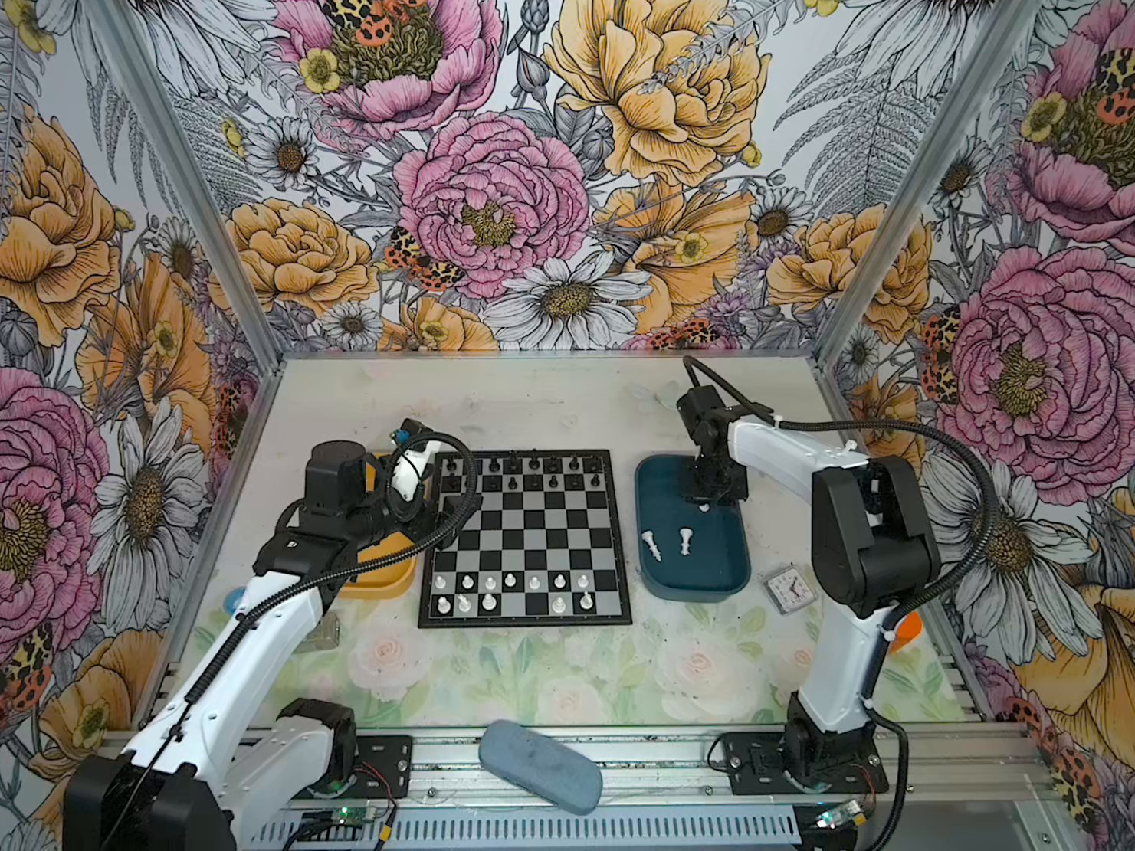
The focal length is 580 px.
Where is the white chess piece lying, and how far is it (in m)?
(647, 533), 0.953 m
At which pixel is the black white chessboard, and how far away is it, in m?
(540, 547), 0.937 m
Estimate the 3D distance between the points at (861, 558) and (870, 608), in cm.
5.2
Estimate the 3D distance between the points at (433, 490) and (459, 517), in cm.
45.0
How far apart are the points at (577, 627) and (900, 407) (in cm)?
70.2
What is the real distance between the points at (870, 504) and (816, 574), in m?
0.088
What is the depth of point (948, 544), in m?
0.927
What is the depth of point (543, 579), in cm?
89.4
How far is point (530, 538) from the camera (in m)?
0.949
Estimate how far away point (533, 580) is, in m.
0.879
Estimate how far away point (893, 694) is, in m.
0.822
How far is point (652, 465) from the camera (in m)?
0.994
